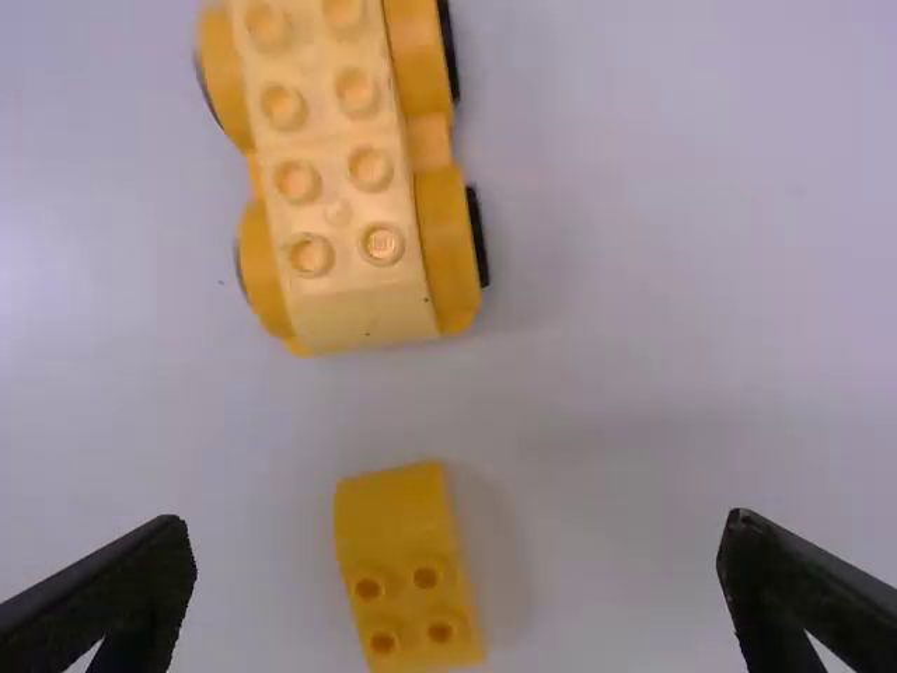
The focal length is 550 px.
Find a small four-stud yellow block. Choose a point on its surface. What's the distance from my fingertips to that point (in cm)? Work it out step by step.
Where the fingertips would meet: at (454, 544), depth ≈ 9.5 cm
Small four-stud yellow block: at (409, 562), depth ≈ 14.8 cm
Forward = object depth - fingertip depth = 14.8 - 9.5 = 5.3 cm
Right of the fingertips ≈ -1.2 cm
Down from the fingertips ≈ 2.5 cm
Straight-line distance = √(forward² + right² + down²) = √(5.3² + (-1.2)² + 2.5²) = 6.0 cm
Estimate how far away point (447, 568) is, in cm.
14.9
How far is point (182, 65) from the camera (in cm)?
16.1
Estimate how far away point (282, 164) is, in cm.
12.5
